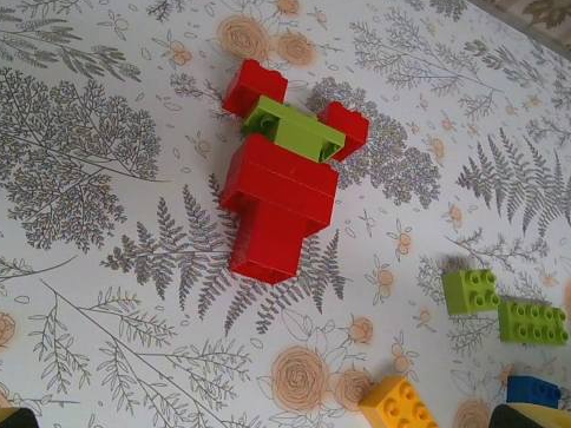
If crop_x is updated from the orange-yellow brick at x=393, y=408's center x to the blue brick at x=524, y=388's center x, does the crop move toward the left or right?
a. left
b. right

b

In which direction, right or left, would the green brick at x=468, y=288 travel across the frame if it were brought toward the middle?
a. right
b. left

b

Pick the item nearer the photo's right edge: the orange-yellow brick at x=393, y=408 or the blue brick at x=524, y=388?
a. the blue brick
b. the orange-yellow brick

a

Suppose the green brick at x=468, y=288 gets flicked horizontally so it crosses the whole picture before leaving. Does it go left or right?
a. left
b. right

a

